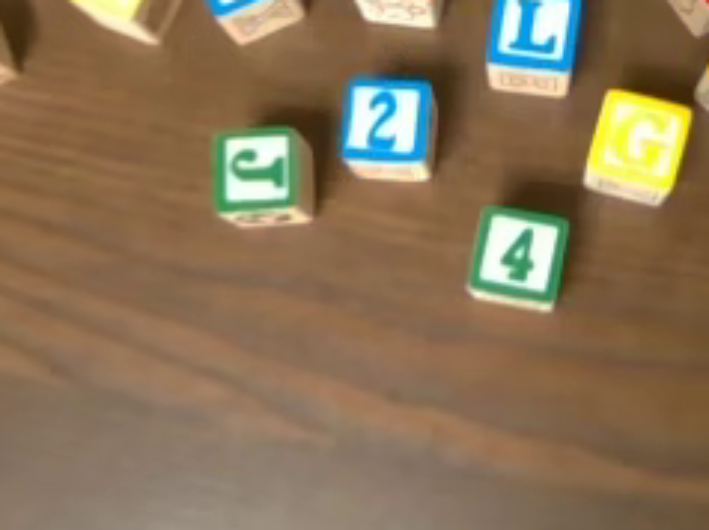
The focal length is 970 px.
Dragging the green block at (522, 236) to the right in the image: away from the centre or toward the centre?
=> away from the centre
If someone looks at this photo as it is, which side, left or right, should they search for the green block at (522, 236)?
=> right
